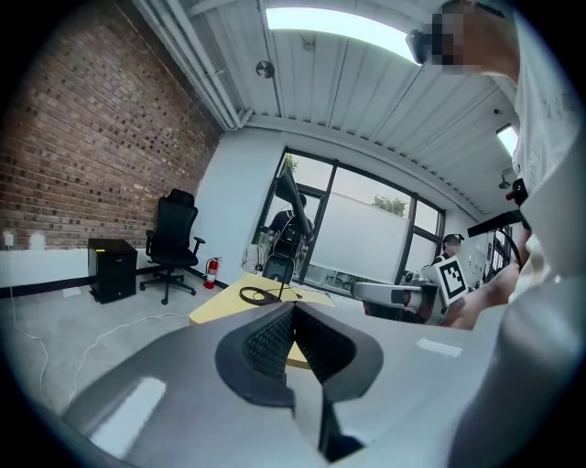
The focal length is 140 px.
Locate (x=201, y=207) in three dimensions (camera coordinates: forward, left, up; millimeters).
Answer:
(2025, 1500, 445)

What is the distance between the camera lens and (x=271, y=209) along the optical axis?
7.461 ft

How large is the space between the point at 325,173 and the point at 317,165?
201 mm

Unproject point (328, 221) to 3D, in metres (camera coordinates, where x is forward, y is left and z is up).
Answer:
(2.242, -0.588, 0.203)

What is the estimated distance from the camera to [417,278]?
0.631ft

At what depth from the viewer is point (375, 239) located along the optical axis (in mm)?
2201

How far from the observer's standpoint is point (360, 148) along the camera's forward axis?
6.037ft

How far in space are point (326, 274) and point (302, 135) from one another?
237.3 centimetres

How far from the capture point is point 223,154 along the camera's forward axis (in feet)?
6.761

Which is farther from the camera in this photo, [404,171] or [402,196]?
[402,196]

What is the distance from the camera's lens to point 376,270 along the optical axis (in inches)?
86.05

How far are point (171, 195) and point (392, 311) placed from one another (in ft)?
6.828

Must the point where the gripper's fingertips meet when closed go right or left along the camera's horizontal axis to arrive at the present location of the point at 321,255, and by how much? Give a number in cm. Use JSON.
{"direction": "right", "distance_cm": 47.0}

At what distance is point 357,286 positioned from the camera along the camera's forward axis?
0.636 feet

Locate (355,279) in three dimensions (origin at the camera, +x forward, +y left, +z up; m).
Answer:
(2.215, -1.092, -0.791)

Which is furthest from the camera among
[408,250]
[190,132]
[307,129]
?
[408,250]

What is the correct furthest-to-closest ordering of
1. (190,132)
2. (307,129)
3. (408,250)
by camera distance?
(408,250) > (307,129) > (190,132)

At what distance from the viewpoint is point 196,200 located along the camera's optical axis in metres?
2.034

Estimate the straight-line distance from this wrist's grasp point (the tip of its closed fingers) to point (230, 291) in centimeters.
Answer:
62.6

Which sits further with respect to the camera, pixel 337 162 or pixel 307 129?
pixel 337 162

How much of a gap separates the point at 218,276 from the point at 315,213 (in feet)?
6.092

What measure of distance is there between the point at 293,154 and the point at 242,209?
137.8 cm

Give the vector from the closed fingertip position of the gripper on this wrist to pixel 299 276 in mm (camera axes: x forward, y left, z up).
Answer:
(2074, -107, -642)

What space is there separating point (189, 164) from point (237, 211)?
104.2 cm

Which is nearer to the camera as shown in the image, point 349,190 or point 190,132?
point 190,132

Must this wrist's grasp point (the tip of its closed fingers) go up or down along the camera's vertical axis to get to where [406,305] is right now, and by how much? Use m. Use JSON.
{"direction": "down", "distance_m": 0.049}

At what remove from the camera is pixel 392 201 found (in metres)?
2.228
